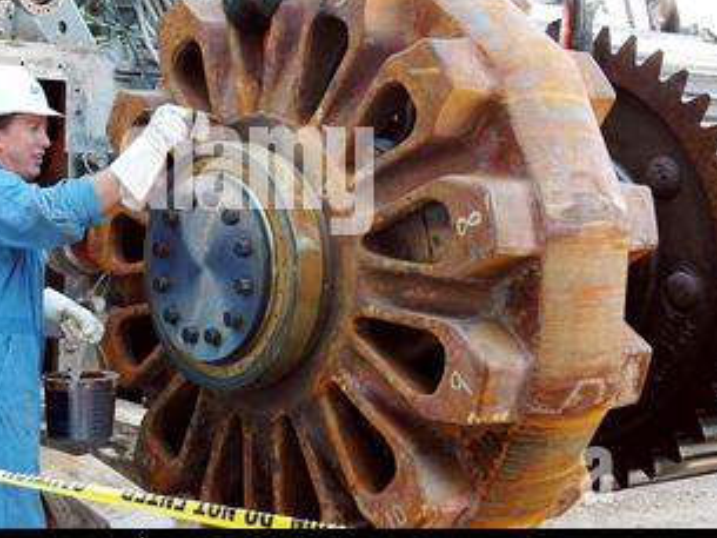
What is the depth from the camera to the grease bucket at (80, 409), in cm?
384.4
